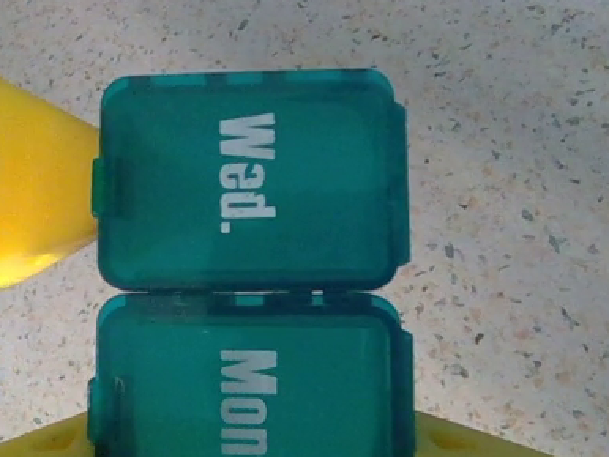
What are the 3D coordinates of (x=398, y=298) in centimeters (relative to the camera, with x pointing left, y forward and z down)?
(-3.1, 21.0, 2.3)

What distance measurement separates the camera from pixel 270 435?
7.5 centimetres

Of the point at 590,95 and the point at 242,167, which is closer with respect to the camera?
the point at 242,167

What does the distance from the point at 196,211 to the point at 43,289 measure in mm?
213

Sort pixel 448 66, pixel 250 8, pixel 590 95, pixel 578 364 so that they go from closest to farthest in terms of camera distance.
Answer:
pixel 578 364
pixel 590 95
pixel 448 66
pixel 250 8

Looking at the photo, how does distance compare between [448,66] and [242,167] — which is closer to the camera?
[242,167]

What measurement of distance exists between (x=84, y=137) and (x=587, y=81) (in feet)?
0.589

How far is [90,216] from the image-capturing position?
86 mm

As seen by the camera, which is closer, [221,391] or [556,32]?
[221,391]

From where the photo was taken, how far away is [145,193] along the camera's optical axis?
79mm

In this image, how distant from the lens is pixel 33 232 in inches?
3.35

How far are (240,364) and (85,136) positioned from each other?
0.131 feet

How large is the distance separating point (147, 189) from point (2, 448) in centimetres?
3.7

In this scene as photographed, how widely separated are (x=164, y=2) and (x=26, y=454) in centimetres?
25.9

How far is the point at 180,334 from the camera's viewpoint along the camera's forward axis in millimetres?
77

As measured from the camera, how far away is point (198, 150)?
3.09 inches

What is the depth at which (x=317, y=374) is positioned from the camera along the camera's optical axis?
0.076 metres

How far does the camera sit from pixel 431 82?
0.230m

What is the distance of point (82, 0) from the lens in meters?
0.313

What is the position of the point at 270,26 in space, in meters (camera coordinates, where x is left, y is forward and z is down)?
(0.015, 0.264, -0.087)

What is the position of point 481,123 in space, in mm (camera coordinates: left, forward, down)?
(-61, 219, -36)

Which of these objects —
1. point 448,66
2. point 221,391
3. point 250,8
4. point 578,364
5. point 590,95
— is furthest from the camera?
point 250,8

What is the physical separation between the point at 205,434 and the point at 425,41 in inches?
7.70
